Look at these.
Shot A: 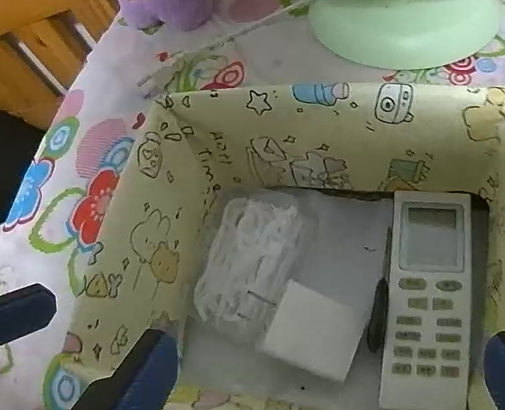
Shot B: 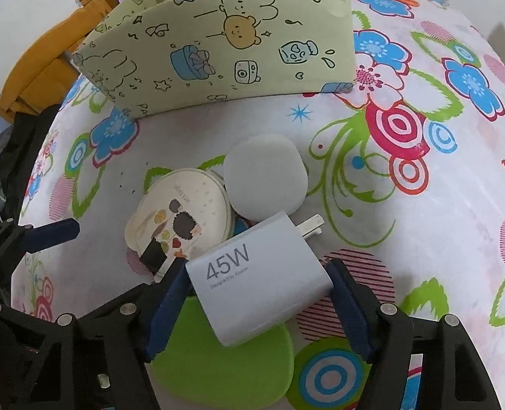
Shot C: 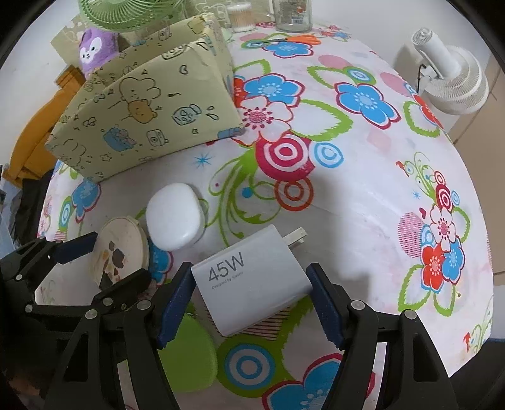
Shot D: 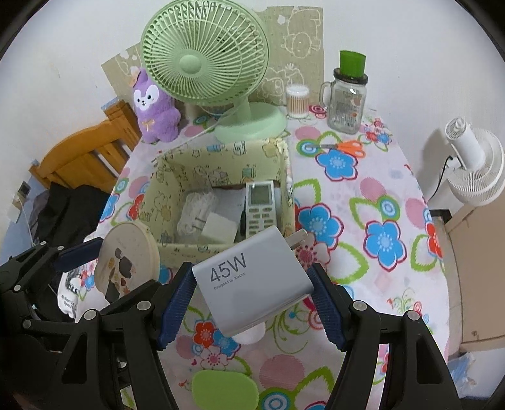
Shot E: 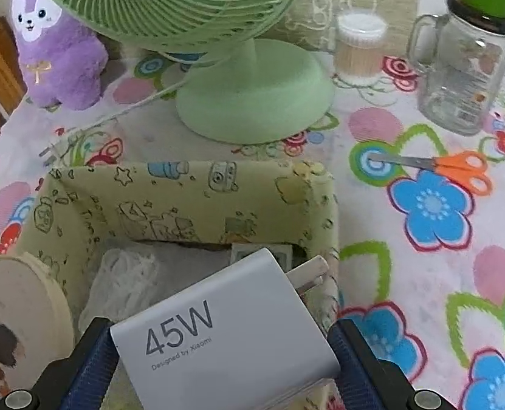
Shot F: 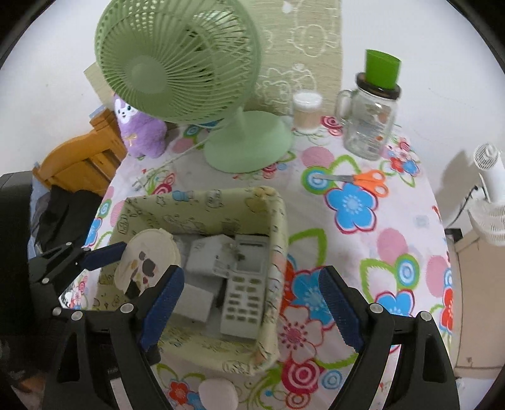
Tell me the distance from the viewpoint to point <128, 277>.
about 15.3 centimetres
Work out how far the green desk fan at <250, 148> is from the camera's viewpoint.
about 32.3 centimetres
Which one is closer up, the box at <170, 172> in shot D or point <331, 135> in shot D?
the box at <170, 172> in shot D
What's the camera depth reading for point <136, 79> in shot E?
about 45.4 centimetres
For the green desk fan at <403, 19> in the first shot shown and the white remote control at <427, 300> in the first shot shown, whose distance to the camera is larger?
the green desk fan
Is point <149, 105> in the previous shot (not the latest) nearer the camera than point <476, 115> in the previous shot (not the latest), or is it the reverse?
point <476, 115> in the previous shot (not the latest)
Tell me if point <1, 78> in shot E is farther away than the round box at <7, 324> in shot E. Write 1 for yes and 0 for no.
1
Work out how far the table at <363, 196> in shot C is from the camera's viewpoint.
about 13.4 centimetres
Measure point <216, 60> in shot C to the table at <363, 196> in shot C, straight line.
about 14.8 centimetres
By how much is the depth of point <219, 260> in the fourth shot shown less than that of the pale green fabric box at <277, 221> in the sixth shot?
5.3 centimetres
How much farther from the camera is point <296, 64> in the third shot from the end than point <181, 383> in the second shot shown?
28.0 centimetres
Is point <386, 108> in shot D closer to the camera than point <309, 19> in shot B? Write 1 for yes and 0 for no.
0
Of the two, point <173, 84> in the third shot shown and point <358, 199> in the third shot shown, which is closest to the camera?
point <173, 84> in the third shot shown
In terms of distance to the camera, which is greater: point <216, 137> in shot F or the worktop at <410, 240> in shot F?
point <216, 137> in shot F
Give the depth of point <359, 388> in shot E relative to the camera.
about 8.5 centimetres
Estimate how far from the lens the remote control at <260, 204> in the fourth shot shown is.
about 29.0 centimetres
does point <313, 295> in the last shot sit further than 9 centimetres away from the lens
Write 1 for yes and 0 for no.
1
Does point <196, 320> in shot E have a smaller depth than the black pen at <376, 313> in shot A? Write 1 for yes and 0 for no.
1
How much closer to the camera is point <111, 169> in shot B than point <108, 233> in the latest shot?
13.7 centimetres
